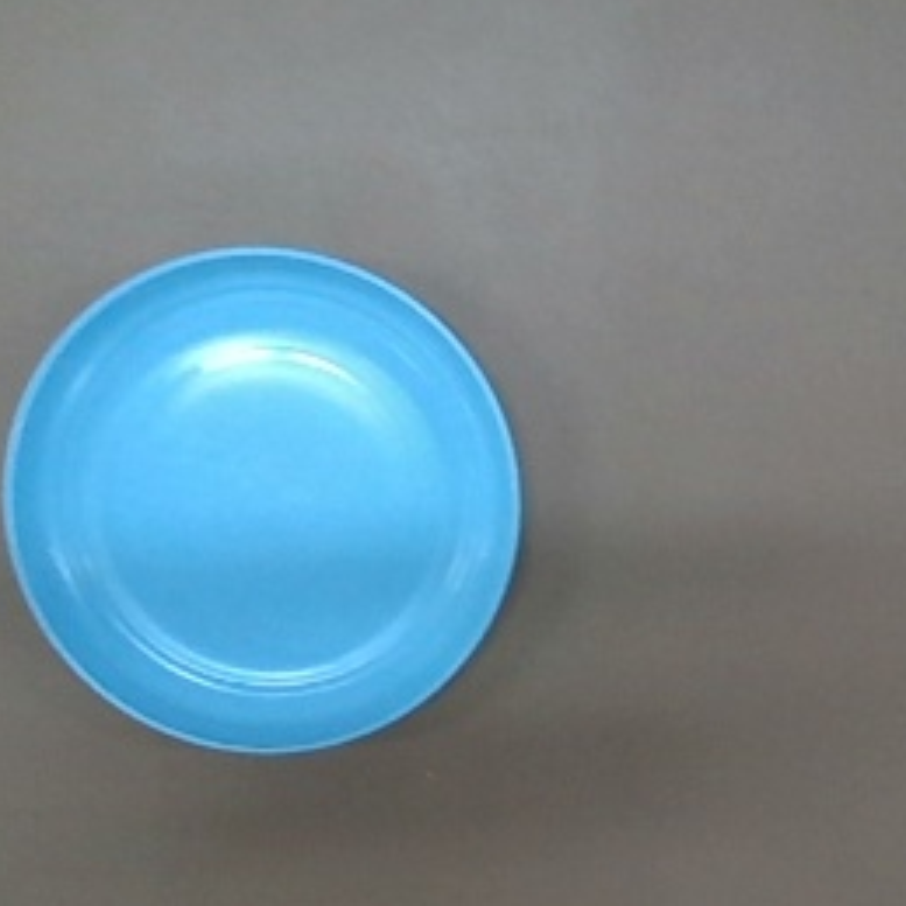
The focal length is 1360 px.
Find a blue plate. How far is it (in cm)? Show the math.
Pixel: (260, 498)
Opposite edges: (5, 500), (519, 500)
Apparent size = 519 - 5 = 514 px
Physical size: about 20.0 cm
Distance from the camera = focal length * physical size / apparent size = 1360 * 20.0 / 514 = 52.9 cm
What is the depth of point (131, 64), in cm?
52.0
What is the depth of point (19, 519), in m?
0.527
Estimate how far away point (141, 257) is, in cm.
53.1
